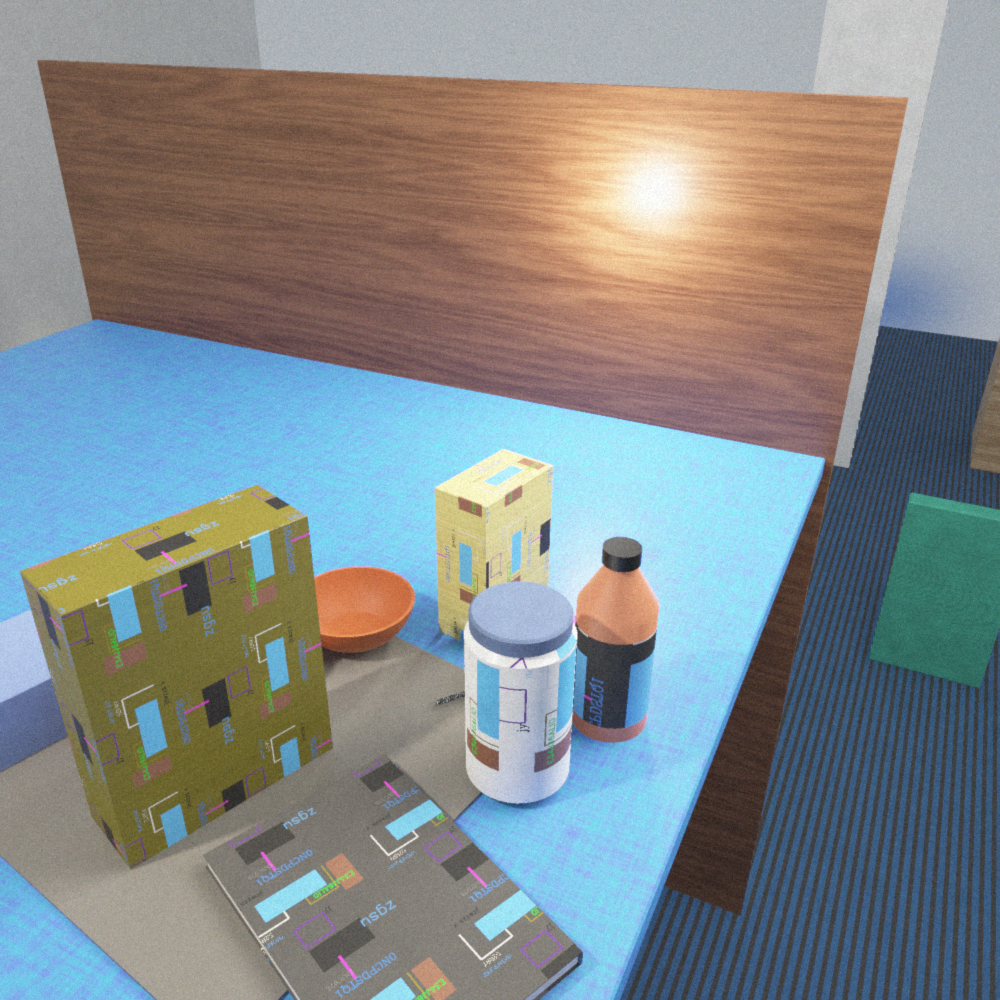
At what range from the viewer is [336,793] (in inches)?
26.12

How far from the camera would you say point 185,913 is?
1.935ft

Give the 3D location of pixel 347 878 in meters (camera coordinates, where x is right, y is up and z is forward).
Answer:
(-0.101, -0.250, 0.599)

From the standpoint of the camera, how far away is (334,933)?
56.4cm

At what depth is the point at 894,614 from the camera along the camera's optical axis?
7.179 ft

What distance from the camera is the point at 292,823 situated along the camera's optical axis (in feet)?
2.096

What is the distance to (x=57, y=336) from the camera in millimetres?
1609

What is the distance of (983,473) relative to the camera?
10.447 ft

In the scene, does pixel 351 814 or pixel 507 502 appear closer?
pixel 351 814

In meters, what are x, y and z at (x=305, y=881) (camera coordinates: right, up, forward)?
(-0.128, -0.251, 0.597)

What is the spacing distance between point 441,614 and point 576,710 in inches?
6.79

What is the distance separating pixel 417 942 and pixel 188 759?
198 millimetres

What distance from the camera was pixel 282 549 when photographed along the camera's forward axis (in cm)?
61.4

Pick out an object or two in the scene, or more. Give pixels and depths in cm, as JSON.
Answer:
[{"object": "jar", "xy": [519, 690], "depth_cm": 61.4}, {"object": "box", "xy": [185, 664], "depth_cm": 59.0}]

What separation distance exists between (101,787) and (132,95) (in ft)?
4.019

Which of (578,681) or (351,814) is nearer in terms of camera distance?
(351,814)

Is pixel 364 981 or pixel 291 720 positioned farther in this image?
pixel 291 720

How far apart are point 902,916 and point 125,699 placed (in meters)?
1.561
